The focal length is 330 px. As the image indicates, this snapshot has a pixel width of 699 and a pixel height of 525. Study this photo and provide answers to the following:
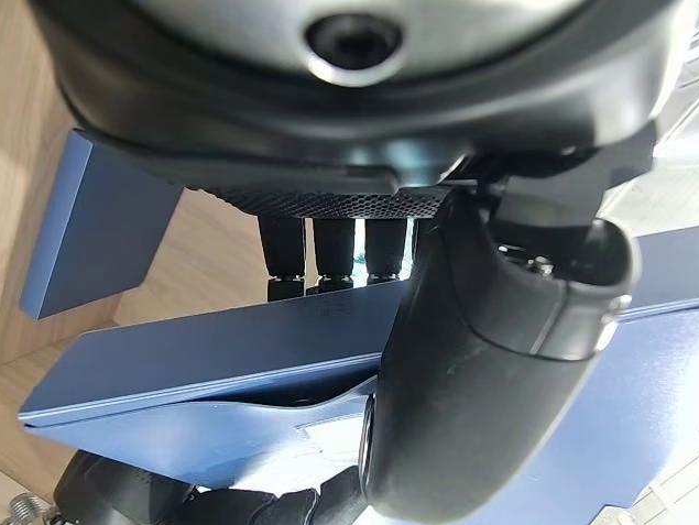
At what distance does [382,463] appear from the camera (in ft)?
0.304

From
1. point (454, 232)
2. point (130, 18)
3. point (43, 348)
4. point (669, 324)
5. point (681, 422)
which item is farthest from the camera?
point (43, 348)

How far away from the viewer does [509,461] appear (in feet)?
0.242

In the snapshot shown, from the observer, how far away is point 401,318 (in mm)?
82

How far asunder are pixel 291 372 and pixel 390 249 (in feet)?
0.211

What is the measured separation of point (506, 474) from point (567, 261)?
54 mm

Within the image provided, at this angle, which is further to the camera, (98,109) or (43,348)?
(43,348)

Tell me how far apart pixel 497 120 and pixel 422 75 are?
13 millimetres

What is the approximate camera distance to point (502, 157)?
0.056 metres

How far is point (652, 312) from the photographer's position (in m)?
0.100

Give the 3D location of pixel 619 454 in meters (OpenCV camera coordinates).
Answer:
(0.136, 0.097, 0.158)

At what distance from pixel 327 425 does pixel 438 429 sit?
6.0 centimetres

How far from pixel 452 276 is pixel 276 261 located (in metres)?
0.094

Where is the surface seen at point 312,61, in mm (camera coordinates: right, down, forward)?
(-5, -29, 49)

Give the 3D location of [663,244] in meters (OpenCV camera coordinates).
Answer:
(0.102, -0.006, 0.104)

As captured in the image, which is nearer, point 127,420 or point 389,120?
point 389,120

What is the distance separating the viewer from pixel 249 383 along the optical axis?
10.5 cm

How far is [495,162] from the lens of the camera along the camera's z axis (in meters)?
0.057

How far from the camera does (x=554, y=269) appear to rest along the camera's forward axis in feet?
0.190

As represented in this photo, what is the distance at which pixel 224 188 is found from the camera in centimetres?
7.4

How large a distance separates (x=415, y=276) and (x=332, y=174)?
0.102 feet

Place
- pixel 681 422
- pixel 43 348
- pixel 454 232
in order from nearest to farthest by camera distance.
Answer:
pixel 454 232 < pixel 681 422 < pixel 43 348
